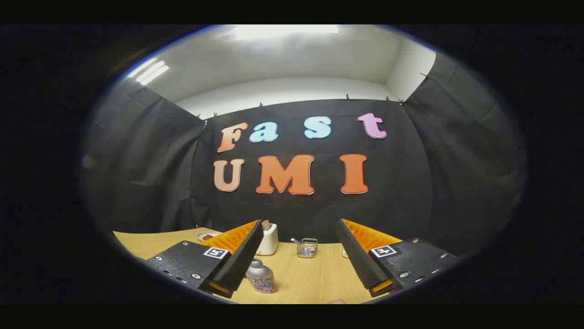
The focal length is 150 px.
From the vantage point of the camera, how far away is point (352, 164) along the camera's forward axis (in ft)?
2.97

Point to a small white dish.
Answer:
(207, 236)

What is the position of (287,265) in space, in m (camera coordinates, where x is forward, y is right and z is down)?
(0.519, -0.041, 0.469)

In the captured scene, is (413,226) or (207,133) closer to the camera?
(413,226)

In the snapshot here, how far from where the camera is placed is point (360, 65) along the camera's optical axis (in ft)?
5.20

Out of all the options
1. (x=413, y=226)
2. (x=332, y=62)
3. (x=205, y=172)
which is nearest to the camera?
(x=413, y=226)

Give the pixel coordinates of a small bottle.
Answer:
(261, 277)

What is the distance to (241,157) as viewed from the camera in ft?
3.43

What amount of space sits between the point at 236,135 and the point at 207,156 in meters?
0.33

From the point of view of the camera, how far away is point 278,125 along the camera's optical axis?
41.87 inches

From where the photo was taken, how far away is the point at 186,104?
6.345 ft

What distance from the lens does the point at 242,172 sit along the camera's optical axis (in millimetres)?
1017

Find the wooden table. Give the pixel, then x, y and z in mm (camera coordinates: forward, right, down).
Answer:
(315,278), at (410, 68, 462)

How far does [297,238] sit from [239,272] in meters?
0.88

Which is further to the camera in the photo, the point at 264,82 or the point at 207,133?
the point at 264,82

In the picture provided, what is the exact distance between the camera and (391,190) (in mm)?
828

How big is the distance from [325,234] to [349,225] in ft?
2.67

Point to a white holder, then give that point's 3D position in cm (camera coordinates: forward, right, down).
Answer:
(269,238), at (58.9, -12.0, 34.4)

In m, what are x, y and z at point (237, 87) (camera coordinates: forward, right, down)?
(1.940, -0.973, -1.542)

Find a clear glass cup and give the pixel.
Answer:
[307,247]

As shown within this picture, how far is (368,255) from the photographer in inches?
2.81

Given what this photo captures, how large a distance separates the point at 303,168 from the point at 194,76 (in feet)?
8.43
